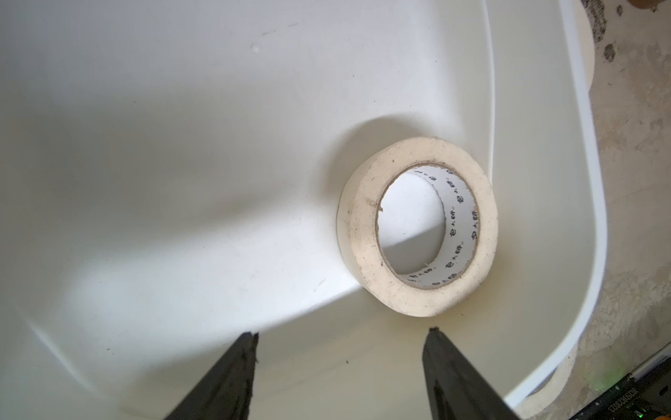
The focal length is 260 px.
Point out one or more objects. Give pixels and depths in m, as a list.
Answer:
- storage box [175,130]: 0.176 m

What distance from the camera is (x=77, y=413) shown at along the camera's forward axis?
144 mm

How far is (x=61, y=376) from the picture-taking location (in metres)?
0.15

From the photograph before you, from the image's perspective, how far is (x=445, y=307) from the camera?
0.18m

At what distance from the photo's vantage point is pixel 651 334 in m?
0.30

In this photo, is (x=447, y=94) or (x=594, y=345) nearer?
(x=447, y=94)

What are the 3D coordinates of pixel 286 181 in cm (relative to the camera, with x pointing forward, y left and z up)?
(19.3, 3.5, 1.9)

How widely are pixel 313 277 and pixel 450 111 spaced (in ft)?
0.55

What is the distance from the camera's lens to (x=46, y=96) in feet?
0.52

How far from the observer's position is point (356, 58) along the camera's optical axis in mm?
201

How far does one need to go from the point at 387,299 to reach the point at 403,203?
0.251 feet

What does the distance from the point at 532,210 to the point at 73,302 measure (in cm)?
29.4

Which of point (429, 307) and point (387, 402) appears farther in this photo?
point (429, 307)

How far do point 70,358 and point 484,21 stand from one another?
1.044 feet

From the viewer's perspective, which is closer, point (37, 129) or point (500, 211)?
point (37, 129)

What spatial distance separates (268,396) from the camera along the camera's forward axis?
177 millimetres

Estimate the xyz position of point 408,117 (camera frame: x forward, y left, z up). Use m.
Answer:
(0.213, -0.061, 0.071)

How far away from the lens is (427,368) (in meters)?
0.10
